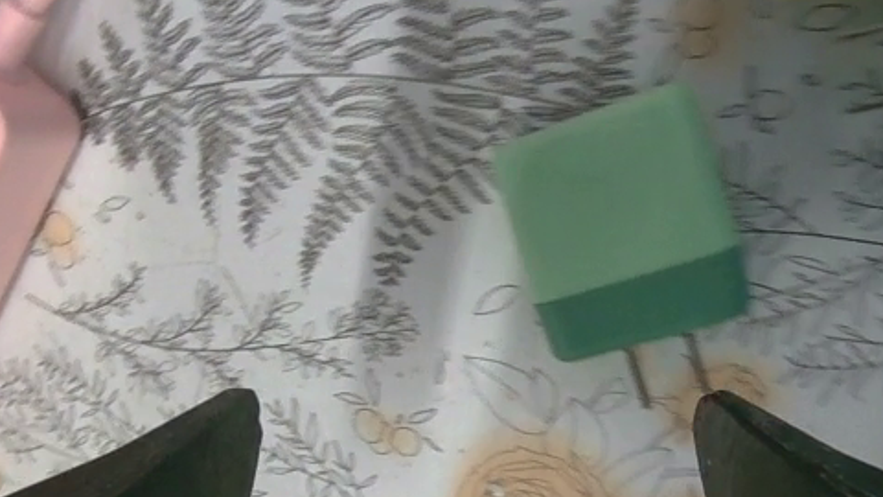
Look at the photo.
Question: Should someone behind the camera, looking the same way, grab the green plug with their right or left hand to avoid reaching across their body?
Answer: right

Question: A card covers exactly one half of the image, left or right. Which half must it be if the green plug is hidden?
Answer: right

